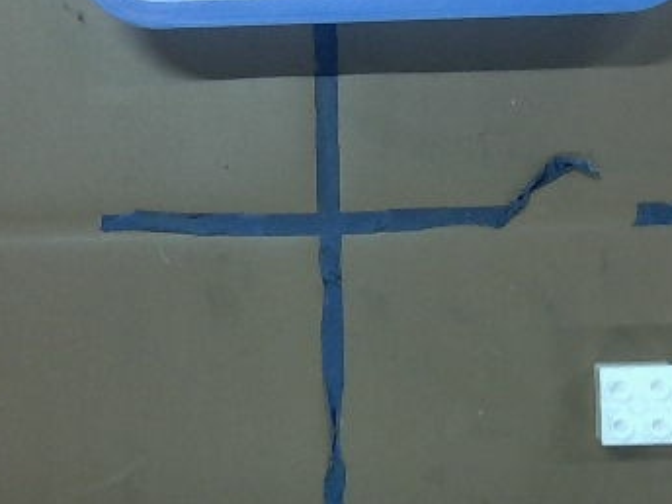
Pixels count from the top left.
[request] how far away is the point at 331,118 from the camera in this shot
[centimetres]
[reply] 40.4 cm
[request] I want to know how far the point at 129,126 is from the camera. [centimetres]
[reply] 41.9 cm
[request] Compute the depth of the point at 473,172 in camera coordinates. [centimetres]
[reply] 39.3 cm
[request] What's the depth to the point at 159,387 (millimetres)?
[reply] 414 mm
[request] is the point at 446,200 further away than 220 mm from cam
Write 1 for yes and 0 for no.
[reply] 1
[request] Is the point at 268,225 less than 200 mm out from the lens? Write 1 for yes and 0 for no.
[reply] 0
